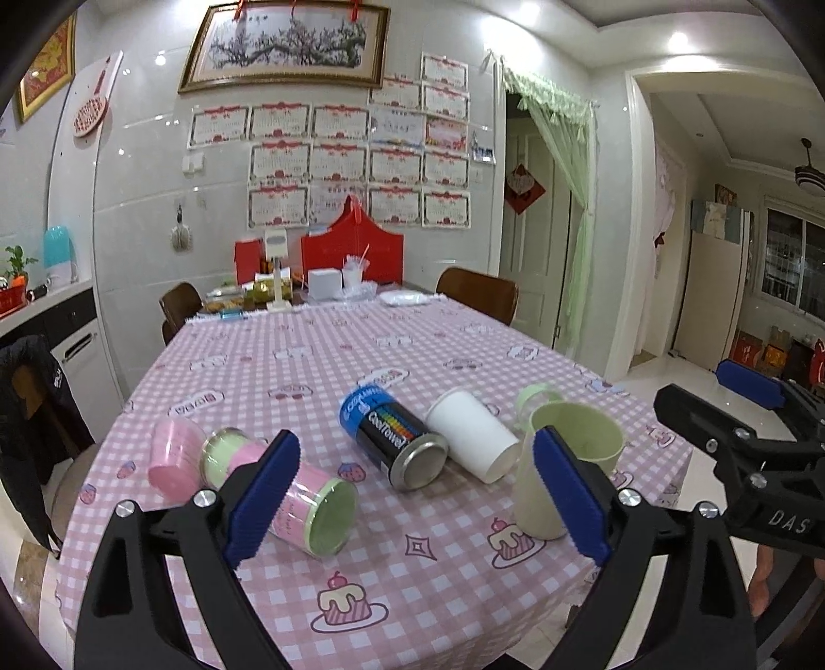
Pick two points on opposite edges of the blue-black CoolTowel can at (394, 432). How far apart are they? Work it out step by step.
Real size ≈ 6.0 cm
Endpoints: (369, 459), (413, 414)
Size in the image = √((413 - 369)² + (459 - 414)²) = 63 px
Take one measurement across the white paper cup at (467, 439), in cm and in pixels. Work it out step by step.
Real size ≈ 5.9 cm
Endpoints: (450, 457), (492, 415)
Size in the image = √((492 - 450)² + (457 - 415)²) = 59 px
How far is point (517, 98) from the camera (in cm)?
143.7
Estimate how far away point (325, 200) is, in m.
1.27
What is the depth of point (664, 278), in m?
2.41
